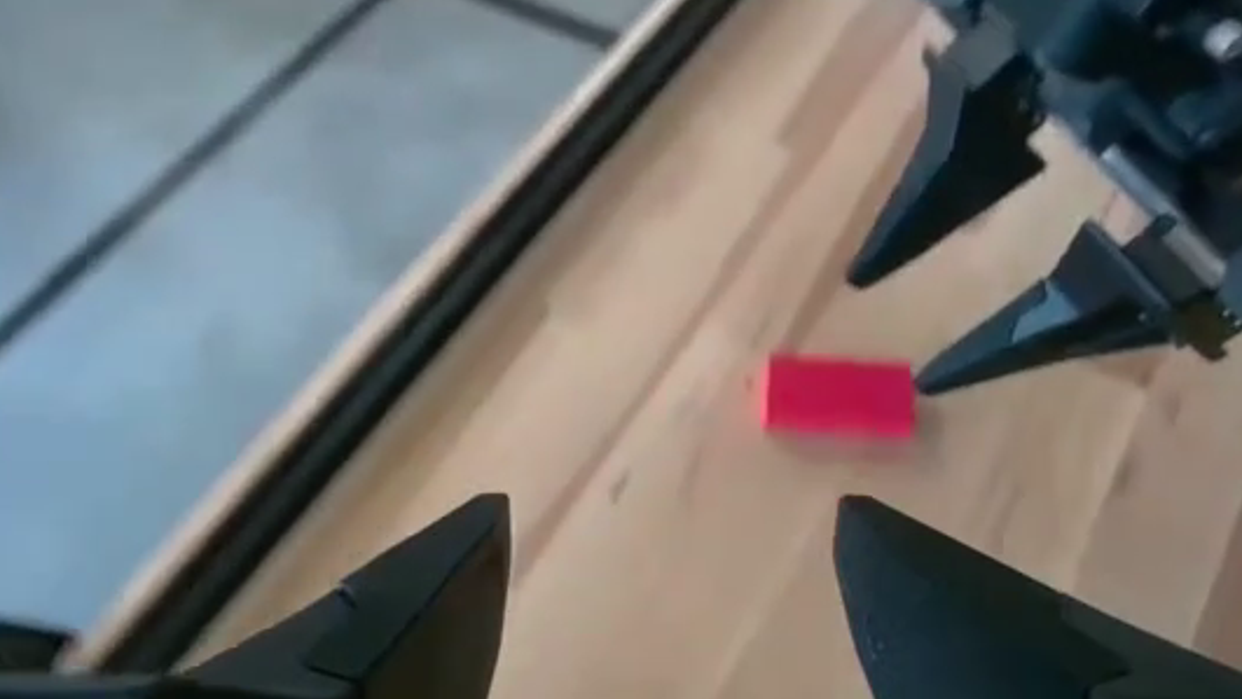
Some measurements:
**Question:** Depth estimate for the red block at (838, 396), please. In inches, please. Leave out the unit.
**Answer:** 12.5

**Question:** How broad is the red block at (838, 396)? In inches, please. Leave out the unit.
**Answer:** 1.4

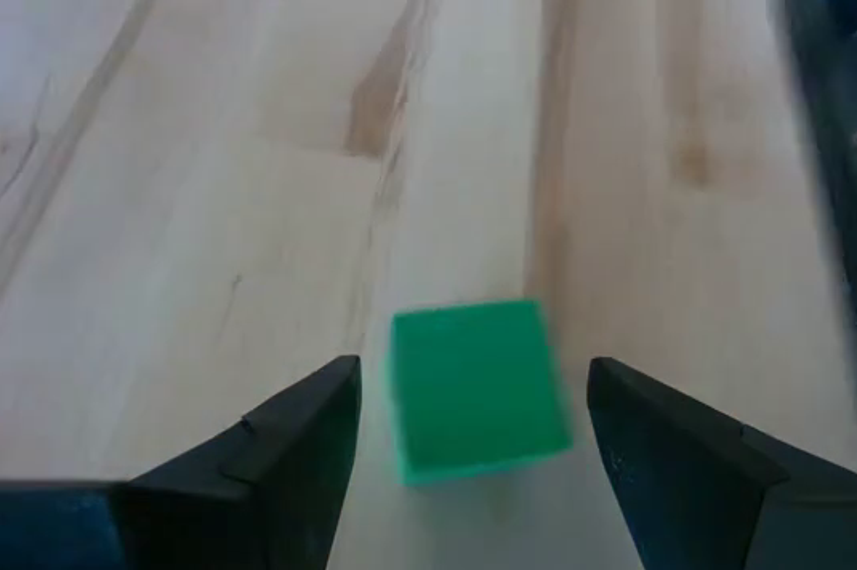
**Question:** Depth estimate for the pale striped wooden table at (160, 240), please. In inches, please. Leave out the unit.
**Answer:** 5.3

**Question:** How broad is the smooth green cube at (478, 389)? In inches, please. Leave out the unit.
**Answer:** 1.3

